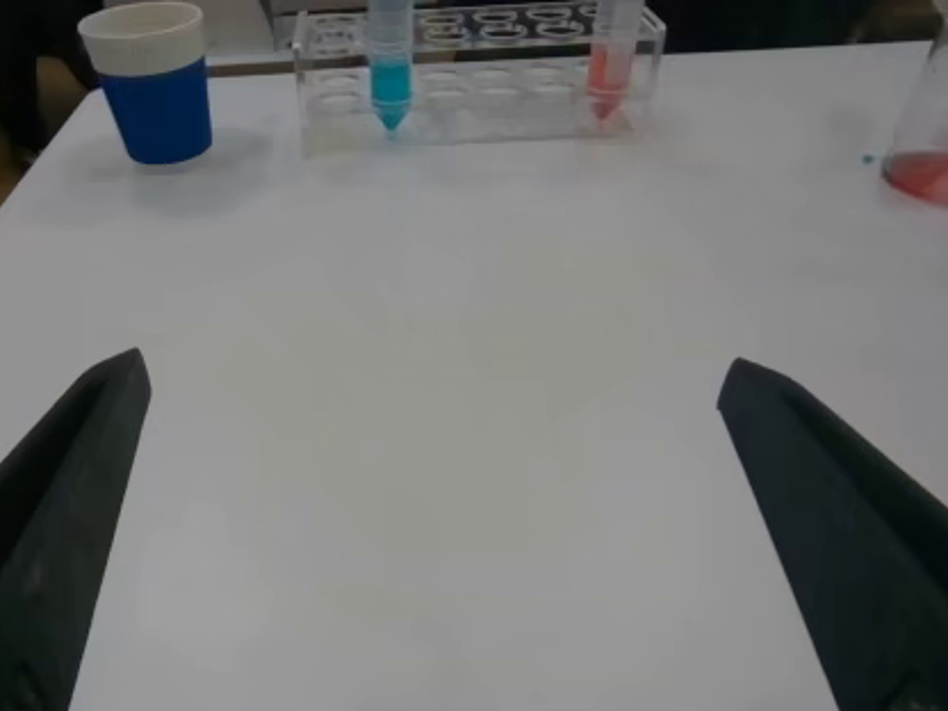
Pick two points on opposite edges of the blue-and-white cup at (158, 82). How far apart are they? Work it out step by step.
True size: about 6.4 cm
Opposite edges: (103, 87), (205, 79)
Size in the image = sqrt((205 - 103)^2 + (87 - 79)^2) = 102 px
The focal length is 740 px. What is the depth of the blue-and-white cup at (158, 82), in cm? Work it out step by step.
Distance from the camera = focal length * true size / size in the image = 740 * 6.4 / 102 = 46.4 cm
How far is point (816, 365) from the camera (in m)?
0.329
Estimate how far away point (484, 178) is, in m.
0.475
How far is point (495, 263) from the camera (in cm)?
40.2
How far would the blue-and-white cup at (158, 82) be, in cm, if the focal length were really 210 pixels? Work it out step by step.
Distance from the camera = focal length * true size / size in the image = 210 * 6.4 / 102 = 13.2 cm
